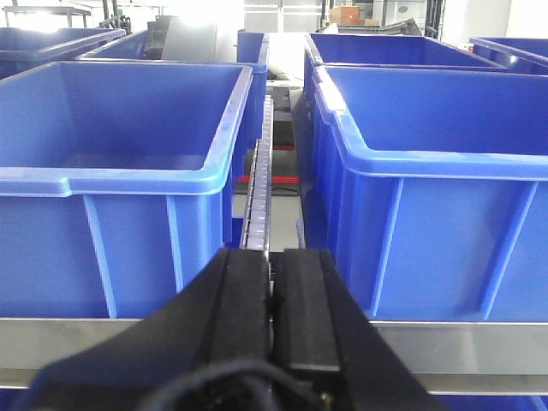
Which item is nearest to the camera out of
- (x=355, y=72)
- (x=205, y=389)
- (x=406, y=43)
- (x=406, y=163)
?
(x=205, y=389)

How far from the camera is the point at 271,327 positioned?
9.1 cm

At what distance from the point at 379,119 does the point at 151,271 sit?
486 millimetres

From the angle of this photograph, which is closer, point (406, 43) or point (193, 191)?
point (193, 191)

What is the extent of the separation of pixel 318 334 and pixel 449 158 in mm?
279

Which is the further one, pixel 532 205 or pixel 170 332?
pixel 532 205

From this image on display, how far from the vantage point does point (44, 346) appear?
40.1 cm

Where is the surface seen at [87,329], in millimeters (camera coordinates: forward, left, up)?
(396, 165, -133)

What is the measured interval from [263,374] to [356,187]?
29.4cm

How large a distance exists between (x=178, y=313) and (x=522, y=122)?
0.737 m

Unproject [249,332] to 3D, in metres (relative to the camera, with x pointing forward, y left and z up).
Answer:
(0.080, 0.003, -0.028)

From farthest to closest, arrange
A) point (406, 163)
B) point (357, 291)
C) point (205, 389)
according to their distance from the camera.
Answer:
point (357, 291) → point (406, 163) → point (205, 389)

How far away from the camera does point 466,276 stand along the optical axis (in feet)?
1.259

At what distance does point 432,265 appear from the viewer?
0.377 m

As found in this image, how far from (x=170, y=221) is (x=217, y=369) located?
285mm

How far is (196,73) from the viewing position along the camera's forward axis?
0.712 metres

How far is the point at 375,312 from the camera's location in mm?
398

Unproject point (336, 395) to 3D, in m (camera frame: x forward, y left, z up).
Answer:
(0.070, -0.012, -0.035)

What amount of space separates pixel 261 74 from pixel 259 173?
0.572ft

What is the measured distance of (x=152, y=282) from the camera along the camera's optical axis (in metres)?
0.379

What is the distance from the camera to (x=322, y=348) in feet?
0.253

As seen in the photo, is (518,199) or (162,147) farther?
(162,147)

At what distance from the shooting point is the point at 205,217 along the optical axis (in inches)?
13.85
